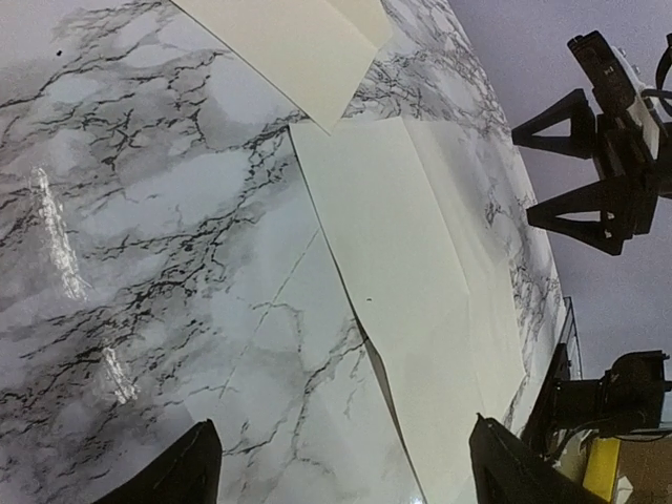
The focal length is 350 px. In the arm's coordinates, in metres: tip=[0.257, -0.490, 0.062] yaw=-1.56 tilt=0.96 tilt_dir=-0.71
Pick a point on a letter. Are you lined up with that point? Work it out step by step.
Letter: at (420, 263)
Where the gripper would land, going straight down: (260, 416)
Error right in the image: about 0.109 m
Error up in the image: about 0.078 m
Image right, in the arm's axes = (cos(yaw), sin(yaw)) = (cos(-1.56), sin(-1.56)) = (0.011, -1.000)
Image up, in the arm's axes = (-sin(yaw), cos(yaw)) = (1.000, 0.011)
Move = error right * image right + error up * image up = 0.109 * (0.011, -1.000) + 0.078 * (1.000, 0.011) = (0.079, -0.108) m
New position = tip + move = (0.257, -0.490) + (0.079, -0.108) = (0.336, -0.598) m
Distance to move = sqrt(0.079^2 + (-0.108)^2) = 0.134 m
Lined up (within 0.02 m)? 0.134 >= 0.02, so no
